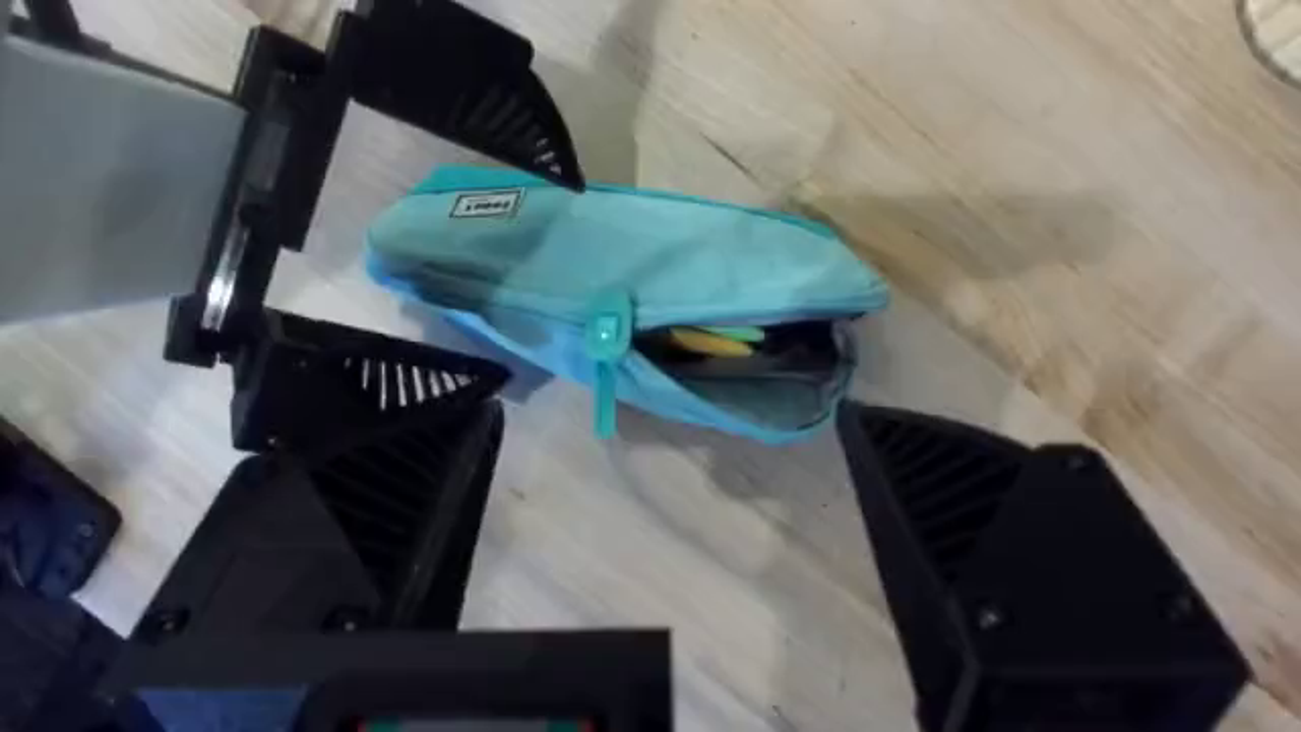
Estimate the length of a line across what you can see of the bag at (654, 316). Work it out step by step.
Physical size ≈ 20.9 cm
Edges: (374, 278), (852, 344)
Size in the image = √((852 - 374)² + (344 - 278)²) = 483 px
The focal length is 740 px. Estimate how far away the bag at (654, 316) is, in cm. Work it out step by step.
Depth = focal length × physical size / size in the image = 740 × 20.9 / 483 = 32.0 cm
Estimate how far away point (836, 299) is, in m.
0.286
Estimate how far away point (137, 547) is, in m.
0.448
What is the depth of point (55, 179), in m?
0.148
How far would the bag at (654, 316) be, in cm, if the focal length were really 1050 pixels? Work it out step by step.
Depth = focal length × physical size / size in the image = 1050 × 20.9 / 483 = 45.4 cm
